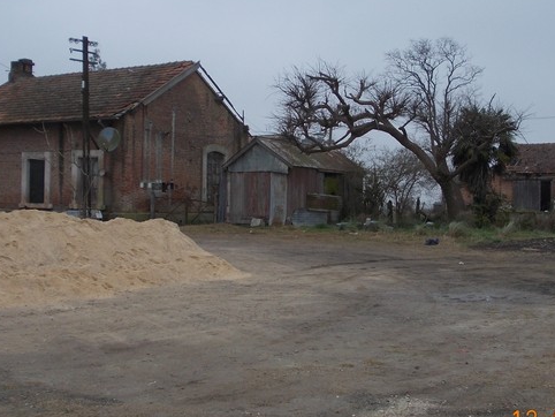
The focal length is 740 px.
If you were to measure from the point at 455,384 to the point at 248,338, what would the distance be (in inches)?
120

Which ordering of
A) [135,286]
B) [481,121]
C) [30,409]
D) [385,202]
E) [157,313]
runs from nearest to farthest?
[30,409], [157,313], [135,286], [481,121], [385,202]

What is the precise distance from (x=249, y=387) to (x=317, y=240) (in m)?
19.0

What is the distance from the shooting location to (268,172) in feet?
101

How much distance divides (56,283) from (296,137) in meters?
19.7

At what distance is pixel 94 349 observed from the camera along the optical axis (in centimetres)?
854

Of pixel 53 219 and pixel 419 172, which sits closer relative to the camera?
pixel 53 219

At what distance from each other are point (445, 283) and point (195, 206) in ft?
62.3

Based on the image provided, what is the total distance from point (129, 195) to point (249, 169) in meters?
5.23

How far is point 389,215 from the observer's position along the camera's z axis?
32688mm

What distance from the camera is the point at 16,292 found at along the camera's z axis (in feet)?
38.2

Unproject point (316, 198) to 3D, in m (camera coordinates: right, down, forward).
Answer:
(1.71, -0.43, 32.72)

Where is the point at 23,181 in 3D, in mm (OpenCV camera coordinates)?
(-10727, -1149, 31625)

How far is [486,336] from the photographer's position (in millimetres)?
9292

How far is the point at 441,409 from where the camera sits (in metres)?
6.07

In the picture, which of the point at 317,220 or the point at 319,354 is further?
the point at 317,220

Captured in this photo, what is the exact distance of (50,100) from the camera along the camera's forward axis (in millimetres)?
32272

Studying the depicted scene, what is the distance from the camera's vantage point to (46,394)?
21.7 feet

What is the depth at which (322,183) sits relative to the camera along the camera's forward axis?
1325 inches

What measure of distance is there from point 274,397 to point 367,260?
1322 centimetres

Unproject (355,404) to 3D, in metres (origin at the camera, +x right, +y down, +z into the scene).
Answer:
(0.65, 1.64, 6.23)

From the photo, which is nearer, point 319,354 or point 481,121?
point 319,354

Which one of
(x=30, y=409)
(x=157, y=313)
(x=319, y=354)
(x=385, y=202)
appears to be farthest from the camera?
(x=385, y=202)
